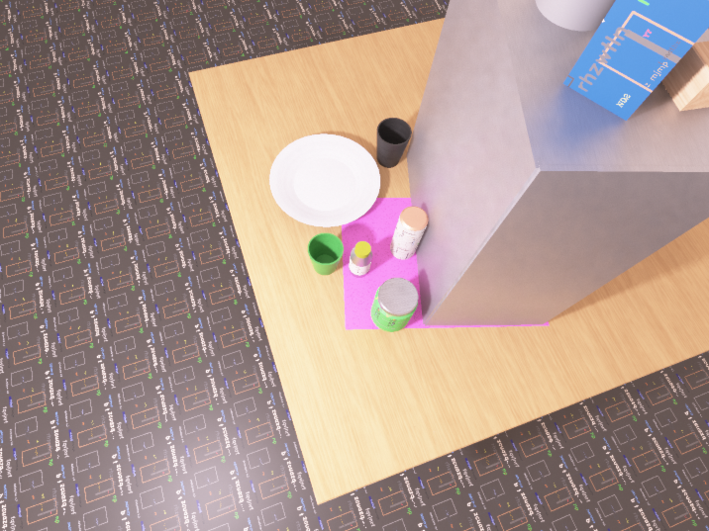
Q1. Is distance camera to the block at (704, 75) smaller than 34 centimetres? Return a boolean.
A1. false

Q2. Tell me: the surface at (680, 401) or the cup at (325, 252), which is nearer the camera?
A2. the cup at (325, 252)

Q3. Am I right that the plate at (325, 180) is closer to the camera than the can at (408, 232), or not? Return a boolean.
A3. false

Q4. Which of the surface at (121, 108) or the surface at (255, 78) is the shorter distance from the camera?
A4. the surface at (255, 78)

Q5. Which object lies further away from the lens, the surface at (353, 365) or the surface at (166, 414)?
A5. the surface at (166, 414)

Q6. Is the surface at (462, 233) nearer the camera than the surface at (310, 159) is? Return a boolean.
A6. true

